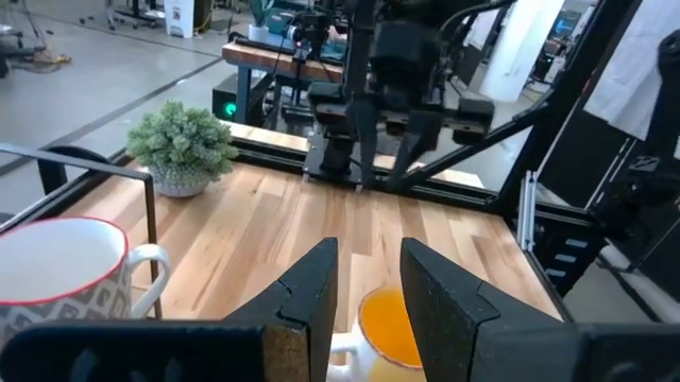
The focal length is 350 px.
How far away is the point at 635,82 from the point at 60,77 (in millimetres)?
4753

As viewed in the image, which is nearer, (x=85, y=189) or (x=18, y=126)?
(x=85, y=189)

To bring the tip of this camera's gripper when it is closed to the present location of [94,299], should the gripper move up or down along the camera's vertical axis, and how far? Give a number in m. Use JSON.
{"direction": "down", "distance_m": 0.050}

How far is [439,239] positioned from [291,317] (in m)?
0.58

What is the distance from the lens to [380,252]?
0.54m

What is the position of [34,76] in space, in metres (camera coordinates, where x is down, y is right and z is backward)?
(-1.053, -2.770, -3.064)

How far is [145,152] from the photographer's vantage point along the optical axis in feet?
1.65

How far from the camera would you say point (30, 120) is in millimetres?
2431

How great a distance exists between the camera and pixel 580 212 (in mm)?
766

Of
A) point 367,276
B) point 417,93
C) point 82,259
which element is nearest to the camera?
point 82,259

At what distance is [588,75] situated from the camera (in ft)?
1.88

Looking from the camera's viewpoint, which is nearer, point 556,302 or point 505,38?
point 556,302

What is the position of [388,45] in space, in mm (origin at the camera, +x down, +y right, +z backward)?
(-126, 39, -290)

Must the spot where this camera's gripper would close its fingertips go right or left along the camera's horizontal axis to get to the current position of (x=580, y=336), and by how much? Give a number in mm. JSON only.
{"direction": "right", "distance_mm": 17}

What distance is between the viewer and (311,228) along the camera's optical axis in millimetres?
556

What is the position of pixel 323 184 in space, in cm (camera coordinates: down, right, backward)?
(-1.9, -3.7, -68.4)

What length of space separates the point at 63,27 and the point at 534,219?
609.1 cm

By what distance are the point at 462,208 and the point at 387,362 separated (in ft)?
1.67

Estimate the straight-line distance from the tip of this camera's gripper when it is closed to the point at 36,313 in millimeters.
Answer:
216

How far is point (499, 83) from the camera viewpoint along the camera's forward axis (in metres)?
4.44

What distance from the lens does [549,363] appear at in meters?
0.04

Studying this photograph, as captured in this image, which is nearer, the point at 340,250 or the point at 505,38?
the point at 340,250

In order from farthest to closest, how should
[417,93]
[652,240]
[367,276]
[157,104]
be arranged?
[157,104], [652,240], [367,276], [417,93]

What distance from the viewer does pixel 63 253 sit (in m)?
0.24

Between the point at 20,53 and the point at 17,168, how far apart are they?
2299 millimetres

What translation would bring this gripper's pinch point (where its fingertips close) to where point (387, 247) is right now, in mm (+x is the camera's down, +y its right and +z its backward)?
(68, 62, -446)

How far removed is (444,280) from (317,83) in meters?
0.31
